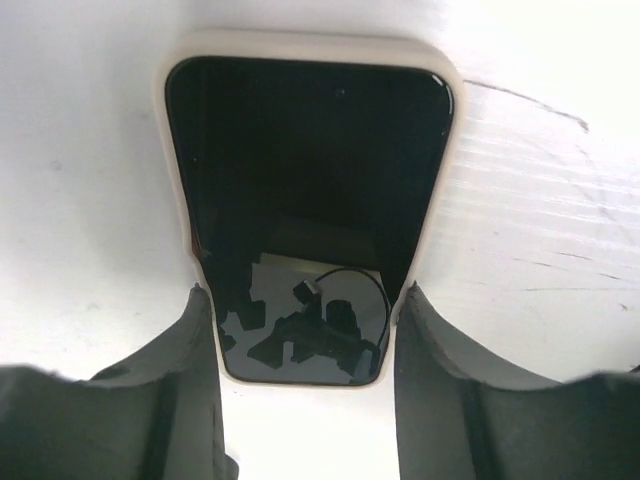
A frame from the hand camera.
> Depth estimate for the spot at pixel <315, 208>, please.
The picture puts the spot at pixel <315, 208> at a depth of 11.4cm.
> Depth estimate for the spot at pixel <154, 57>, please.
The picture puts the spot at pixel <154, 57> at a depth of 9.3cm.
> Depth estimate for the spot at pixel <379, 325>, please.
The picture puts the spot at pixel <379, 325> at a depth of 10.0cm.
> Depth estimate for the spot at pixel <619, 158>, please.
The picture puts the spot at pixel <619, 158> at a depth of 11.1cm.
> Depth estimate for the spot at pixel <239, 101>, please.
The picture puts the spot at pixel <239, 101> at a depth of 9.3cm.
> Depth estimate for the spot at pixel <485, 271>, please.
The picture puts the spot at pixel <485, 271> at a depth of 14.4cm.
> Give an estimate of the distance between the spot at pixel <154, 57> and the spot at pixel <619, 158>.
The spot at pixel <619, 158> lies at a distance from the spot at pixel <154, 57> of about 12.9cm.
